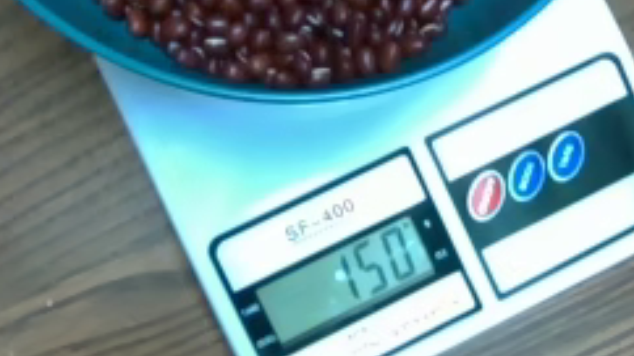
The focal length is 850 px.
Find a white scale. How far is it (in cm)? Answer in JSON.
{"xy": [396, 213], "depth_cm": 26.0}
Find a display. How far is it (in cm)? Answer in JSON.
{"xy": [362, 270], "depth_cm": 26.1}
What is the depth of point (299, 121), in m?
0.257
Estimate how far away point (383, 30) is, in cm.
22.6
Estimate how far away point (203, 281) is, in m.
0.253
